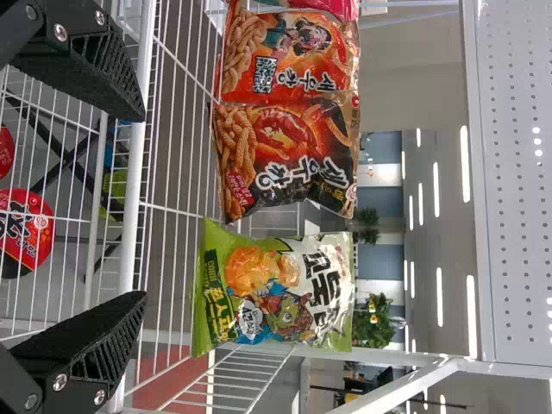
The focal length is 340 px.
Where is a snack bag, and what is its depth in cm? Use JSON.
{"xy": [267, 289], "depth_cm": 41.8}
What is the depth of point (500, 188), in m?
0.451
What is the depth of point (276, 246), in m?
0.438
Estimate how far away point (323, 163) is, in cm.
43.8
